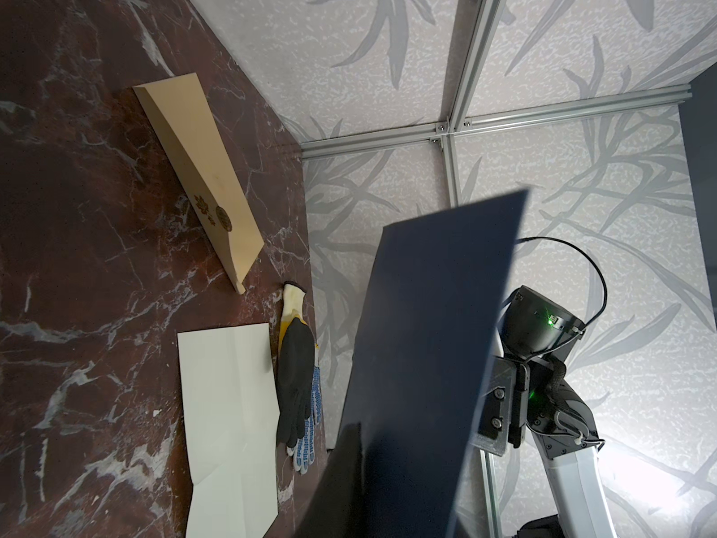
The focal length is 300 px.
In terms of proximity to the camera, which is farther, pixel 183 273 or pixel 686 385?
pixel 686 385

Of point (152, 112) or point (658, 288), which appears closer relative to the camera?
point (152, 112)

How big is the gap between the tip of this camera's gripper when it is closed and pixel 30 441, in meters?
0.216

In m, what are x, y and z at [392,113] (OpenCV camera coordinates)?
(0.084, -0.345, 0.709)

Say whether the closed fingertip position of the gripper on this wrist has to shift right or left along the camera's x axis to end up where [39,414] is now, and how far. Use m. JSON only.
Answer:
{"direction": "left", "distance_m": 0.193}

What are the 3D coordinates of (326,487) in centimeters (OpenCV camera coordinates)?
(-0.7, 4.6, 7.0)

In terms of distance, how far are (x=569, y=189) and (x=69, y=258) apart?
90.1cm

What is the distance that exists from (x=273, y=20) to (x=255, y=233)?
295 mm

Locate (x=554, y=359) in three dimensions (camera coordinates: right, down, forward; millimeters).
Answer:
(209, 90, 305)

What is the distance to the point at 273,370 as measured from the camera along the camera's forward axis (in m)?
0.475

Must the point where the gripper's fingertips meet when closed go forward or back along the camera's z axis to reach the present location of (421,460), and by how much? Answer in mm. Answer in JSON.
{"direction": "back", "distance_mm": 33}

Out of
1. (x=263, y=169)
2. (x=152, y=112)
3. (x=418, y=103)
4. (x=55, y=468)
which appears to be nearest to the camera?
(x=55, y=468)

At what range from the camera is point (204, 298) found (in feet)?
1.126

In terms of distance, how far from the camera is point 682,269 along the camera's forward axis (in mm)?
663

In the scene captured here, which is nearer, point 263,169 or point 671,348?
point 263,169

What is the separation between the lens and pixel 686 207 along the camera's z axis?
2.197ft

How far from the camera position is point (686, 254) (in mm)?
663

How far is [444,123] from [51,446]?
815mm

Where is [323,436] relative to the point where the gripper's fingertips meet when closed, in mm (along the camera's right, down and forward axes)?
(-84, 302, 593)

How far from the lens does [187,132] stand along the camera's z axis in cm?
34.0

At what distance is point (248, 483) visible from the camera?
382 millimetres

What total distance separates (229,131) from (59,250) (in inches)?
10.79

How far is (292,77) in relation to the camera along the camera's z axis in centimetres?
57.3

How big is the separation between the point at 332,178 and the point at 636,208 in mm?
769

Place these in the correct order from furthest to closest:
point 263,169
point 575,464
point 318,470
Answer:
1. point 318,470
2. point 263,169
3. point 575,464

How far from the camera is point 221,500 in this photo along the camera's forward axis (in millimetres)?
325

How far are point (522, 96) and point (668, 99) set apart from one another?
1.228 ft
